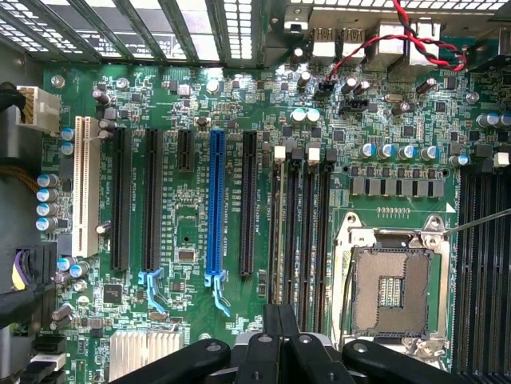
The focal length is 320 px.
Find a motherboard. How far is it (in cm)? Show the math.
Location: (210, 194)
Endpoints: (37, 224), (457, 222)
Size in pixels = √((457 - 37)² + (224 - 222)²) = 420 px
True size ≈ 27.3 cm
Distance = focal length · true size / size in pixels = 320 · 27.3 / 420 = 20.8 cm
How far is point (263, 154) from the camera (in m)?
0.207
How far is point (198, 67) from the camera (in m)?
0.206
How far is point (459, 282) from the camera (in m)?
0.209
